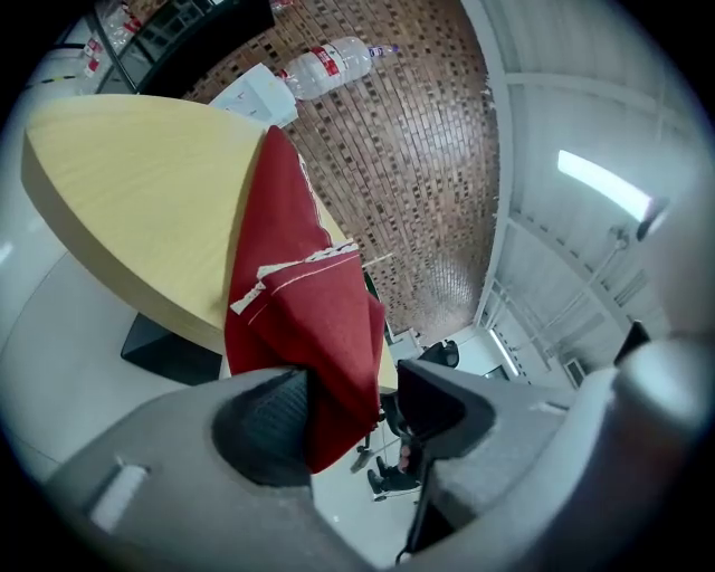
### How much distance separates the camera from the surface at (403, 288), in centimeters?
230.3

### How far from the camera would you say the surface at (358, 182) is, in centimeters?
121.0

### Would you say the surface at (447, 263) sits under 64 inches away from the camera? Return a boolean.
False

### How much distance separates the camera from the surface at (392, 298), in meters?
2.408

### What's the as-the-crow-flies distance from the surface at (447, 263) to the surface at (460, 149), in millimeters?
1408

